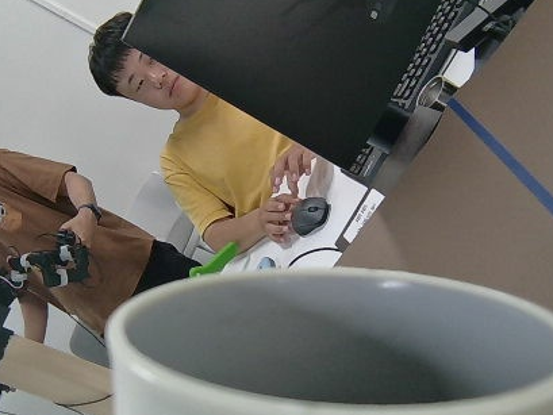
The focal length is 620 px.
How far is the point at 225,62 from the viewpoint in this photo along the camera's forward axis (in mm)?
723

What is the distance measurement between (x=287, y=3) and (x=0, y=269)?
1.173 m

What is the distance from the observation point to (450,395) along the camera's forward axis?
0.144 meters

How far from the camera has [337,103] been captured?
773 millimetres

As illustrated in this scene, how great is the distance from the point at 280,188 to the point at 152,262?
0.800 meters

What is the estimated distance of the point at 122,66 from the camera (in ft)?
4.907

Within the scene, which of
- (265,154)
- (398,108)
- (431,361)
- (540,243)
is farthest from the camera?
(265,154)

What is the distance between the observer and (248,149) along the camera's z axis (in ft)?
5.090

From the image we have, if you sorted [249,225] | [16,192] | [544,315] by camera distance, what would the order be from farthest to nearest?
[16,192]
[249,225]
[544,315]

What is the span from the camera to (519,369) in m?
0.126

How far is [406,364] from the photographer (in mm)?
150

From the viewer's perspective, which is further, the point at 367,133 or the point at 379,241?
the point at 367,133

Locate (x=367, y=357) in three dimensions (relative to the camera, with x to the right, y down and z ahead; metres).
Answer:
(0.022, 0.037, 0.153)

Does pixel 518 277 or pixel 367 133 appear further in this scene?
pixel 367 133

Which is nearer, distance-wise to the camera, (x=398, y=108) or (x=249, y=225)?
(x=398, y=108)

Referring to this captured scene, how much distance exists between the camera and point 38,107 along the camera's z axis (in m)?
2.584

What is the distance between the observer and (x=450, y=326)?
0.465ft

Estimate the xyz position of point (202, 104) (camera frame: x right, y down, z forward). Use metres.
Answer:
(-0.190, -0.262, 1.608)

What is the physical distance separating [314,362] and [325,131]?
0.640 m

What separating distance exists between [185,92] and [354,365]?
4.811ft

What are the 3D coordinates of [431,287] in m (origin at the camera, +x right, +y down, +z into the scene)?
(0.036, 0.018, 0.143)

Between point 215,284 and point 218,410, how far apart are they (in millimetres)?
61

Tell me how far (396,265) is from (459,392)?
1.711 ft
